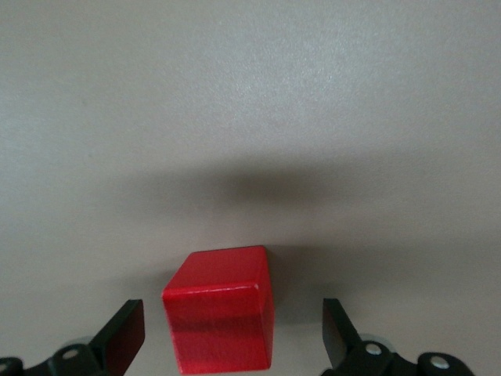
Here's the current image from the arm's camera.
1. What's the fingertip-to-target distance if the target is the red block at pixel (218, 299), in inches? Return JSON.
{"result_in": 1.1}
